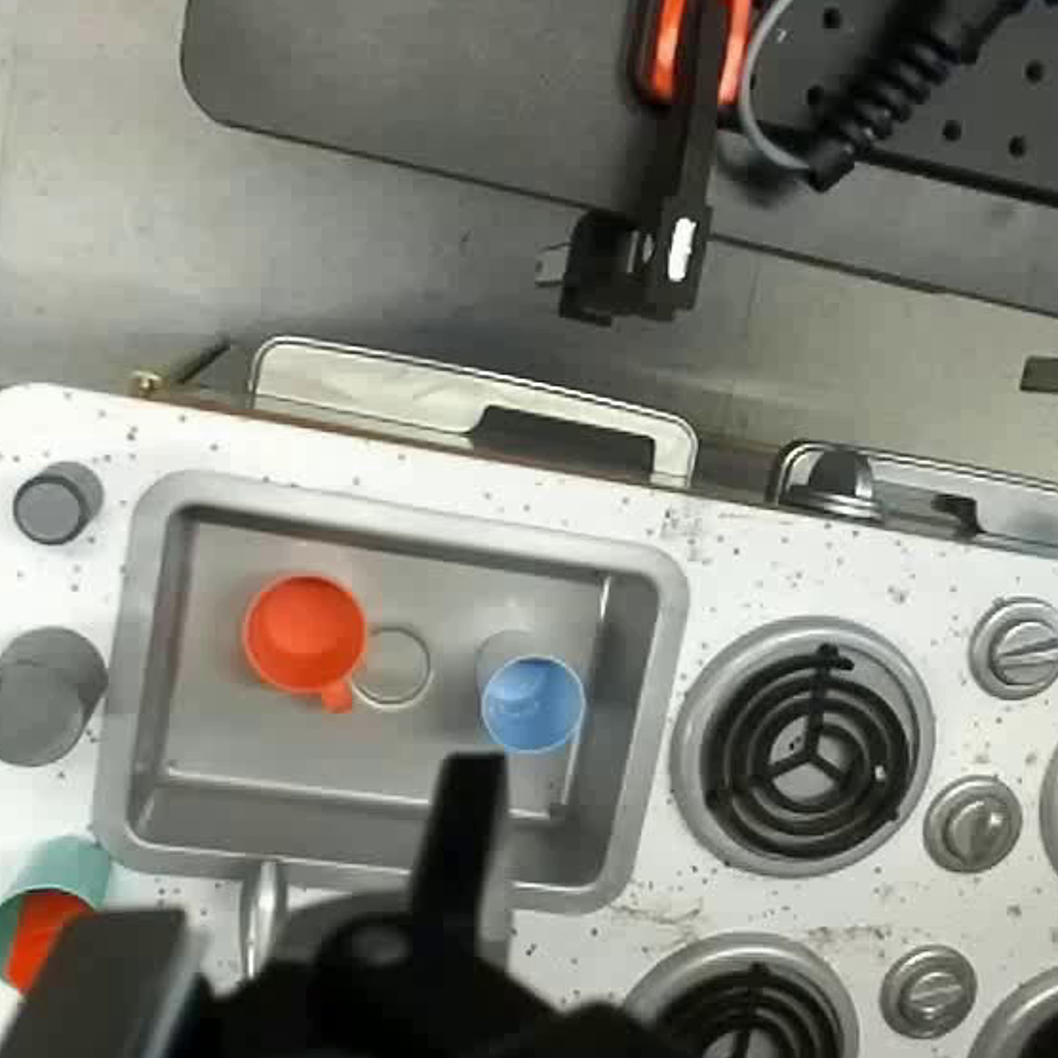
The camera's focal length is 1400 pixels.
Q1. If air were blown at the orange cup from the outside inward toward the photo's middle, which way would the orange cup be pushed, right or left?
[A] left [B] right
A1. [B] right

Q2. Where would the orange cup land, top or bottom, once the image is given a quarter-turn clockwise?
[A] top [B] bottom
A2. [A] top

